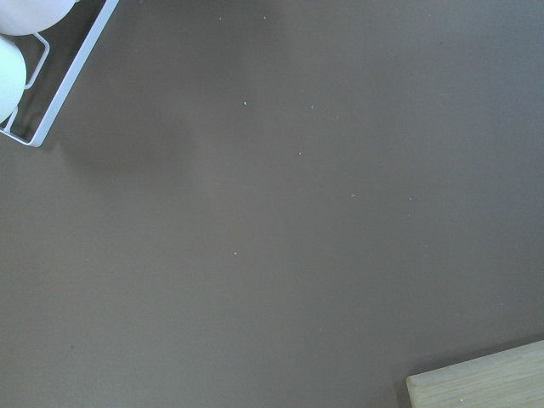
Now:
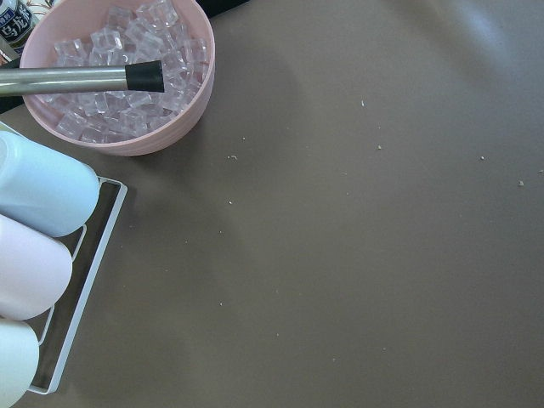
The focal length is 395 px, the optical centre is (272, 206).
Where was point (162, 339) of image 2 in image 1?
[170, 123]
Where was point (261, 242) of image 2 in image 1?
[309, 45]
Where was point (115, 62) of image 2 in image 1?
out of view
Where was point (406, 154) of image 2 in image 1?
out of view
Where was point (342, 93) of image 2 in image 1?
out of view
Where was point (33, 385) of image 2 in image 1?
[13, 133]
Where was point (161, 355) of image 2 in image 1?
[165, 140]
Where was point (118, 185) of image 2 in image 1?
out of view
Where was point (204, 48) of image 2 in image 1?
out of view
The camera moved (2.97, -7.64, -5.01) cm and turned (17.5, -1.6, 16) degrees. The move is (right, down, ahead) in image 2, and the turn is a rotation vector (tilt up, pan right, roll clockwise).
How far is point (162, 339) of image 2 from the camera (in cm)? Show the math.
Match in image 1: (170, 123)
Lens distortion: small
Corrected for the turn = (170, 123) rotated by (-17.5, 1.6, -16) degrees = (180, 273)
Parallax in y = 273 - 339 = -66 px
Pixels from centre = 273 - 206 = 67 px
Depth = (focal length · move down - pixels from centre · move ahead) / parallax = (395 · (-7.64) - 67 · (-5.01)) / (-66) = (-3017.8 - (-335.67)) / (-66) = -2682.13 / (-66) = 40.6 cm
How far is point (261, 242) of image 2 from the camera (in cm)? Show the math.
Match in image 1: (309, 45)
Lens distortion: small
Corrected for the turn = (309, 45) rotated by (-17.5, 1.6, -16) degrees = (290, 167)
Parallax in y = 167 - 242 = -75 px
Pixels from centre = 167 - 206 = -39 px
Depth = (focal length · move down - pixels from centre · move ahead) / parallax = (395 · (-7.64) - (-39) · (-5.01)) / (-75) = (-3017.8 - 195.39) / (-75) = -3213.19 / (-75) = 42.8 cm
